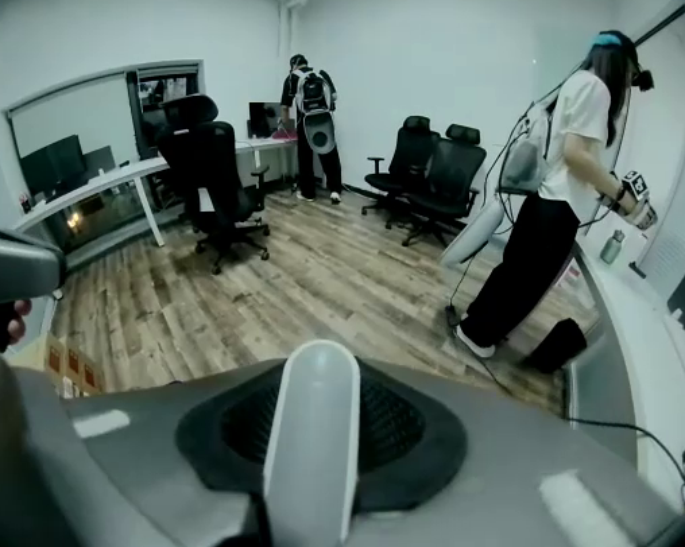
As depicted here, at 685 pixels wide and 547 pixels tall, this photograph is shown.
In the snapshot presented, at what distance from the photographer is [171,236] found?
5.478ft

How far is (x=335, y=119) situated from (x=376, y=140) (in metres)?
0.722

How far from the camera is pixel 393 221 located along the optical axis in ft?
7.334

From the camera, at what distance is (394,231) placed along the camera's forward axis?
2.074 m

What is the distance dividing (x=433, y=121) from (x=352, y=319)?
2166mm

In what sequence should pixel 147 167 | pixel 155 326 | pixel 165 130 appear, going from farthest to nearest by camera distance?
pixel 147 167, pixel 155 326, pixel 165 130

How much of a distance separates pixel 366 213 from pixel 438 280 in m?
1.216

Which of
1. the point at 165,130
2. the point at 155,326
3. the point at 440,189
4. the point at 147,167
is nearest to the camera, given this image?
the point at 165,130

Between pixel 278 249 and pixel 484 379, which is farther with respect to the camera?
pixel 278 249

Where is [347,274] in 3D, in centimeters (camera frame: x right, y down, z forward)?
(3.5, 0.6, 149.9)

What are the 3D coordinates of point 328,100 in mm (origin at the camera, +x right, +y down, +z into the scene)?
(-110, -1781, 1682)

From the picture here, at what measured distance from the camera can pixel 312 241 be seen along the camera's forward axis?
178.8cm

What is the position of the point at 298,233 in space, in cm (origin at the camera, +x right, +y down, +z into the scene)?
(-41.4, -37.6, 186.9)

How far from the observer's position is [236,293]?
4.067 ft

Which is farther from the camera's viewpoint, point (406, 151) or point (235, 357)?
point (406, 151)

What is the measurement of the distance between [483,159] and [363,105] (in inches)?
61.30

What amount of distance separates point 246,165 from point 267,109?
79.5 centimetres

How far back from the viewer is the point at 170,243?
5.191 feet

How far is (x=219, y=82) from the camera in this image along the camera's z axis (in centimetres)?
153.5

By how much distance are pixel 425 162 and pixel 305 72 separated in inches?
63.04

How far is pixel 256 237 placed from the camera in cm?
176.0

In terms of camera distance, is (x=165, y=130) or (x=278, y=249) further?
(x=278, y=249)

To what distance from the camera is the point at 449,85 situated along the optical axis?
145.4cm
